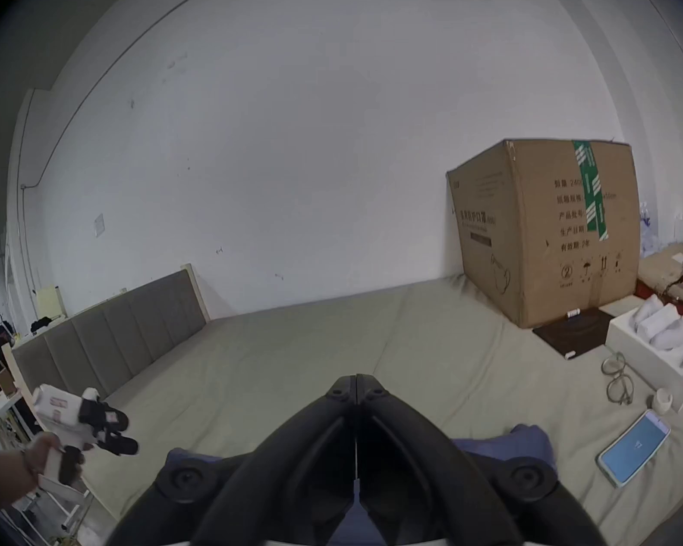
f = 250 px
Prompt: How far does point 550,252 sit from point 451,158, in mm?
Response: 715

Prompt: Need depth of point 405,227 from the camera. In mm, please.
Response: 1112

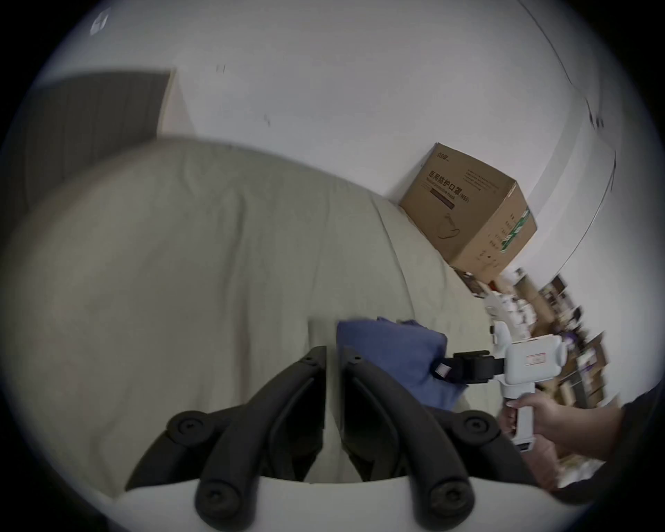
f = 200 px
Prompt: How far does point 274,334 sit from point 201,317, in mm?
Response: 90

Prompt: Need depth of point 475,130 from the camera. In mm, please.
Response: 877

